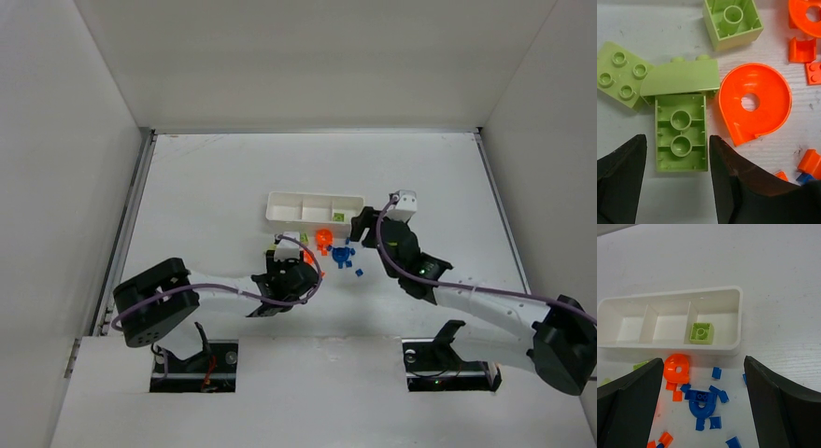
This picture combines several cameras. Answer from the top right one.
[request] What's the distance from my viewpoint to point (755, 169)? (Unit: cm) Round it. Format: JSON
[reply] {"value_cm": 9}
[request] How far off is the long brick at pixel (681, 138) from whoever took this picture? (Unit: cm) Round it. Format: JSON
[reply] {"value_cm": 15}
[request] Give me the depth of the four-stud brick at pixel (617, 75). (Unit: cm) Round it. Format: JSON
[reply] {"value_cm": 15}
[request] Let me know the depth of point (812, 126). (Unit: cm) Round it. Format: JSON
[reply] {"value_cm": 18}
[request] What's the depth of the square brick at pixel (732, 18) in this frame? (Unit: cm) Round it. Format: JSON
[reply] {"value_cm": 17}
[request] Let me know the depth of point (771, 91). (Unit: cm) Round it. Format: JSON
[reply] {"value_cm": 17}
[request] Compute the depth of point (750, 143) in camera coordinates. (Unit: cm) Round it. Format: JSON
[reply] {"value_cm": 17}
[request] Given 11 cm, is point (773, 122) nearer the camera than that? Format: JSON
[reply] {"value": false}
